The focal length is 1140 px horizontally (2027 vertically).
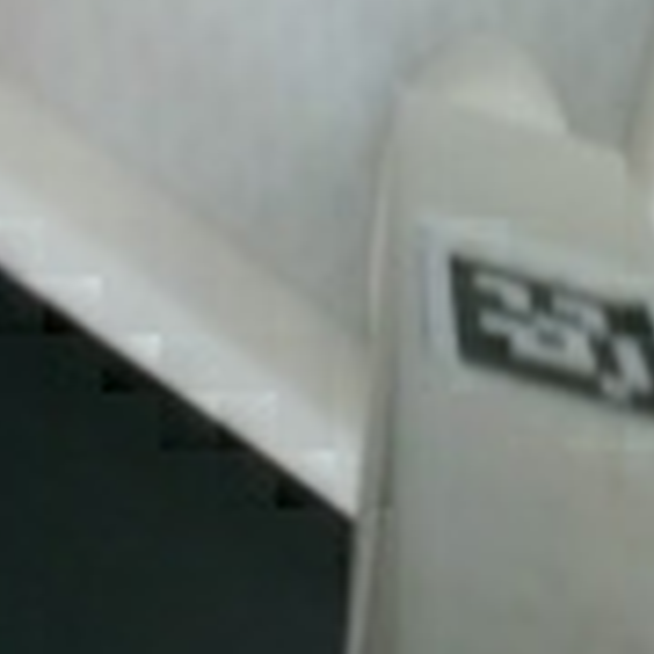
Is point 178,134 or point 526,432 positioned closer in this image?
point 526,432

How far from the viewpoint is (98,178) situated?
0.585 ft

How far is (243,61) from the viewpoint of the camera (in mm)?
183

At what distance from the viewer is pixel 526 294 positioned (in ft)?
0.347

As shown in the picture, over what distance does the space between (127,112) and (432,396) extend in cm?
10.9

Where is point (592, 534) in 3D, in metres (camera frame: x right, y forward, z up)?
(0.017, 0.075, -0.008)

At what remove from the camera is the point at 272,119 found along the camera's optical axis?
0.603 ft

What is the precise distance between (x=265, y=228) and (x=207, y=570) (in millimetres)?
36

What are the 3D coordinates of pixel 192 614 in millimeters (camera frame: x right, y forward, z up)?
(-22, 202, -27)

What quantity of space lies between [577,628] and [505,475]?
0.013m

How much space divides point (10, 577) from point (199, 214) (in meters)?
0.049

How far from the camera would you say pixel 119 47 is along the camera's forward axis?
0.184 m

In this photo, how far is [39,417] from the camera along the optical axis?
19.8cm

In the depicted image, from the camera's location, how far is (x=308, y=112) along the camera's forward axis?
0.183 meters

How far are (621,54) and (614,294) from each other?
0.073 m

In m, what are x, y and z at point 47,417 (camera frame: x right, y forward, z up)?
(-0.045, 0.198, -0.008)

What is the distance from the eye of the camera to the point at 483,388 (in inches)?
3.48

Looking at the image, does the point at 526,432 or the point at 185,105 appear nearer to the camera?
the point at 526,432

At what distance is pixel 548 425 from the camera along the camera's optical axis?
8.6 centimetres

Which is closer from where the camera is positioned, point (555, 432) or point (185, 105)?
point (555, 432)
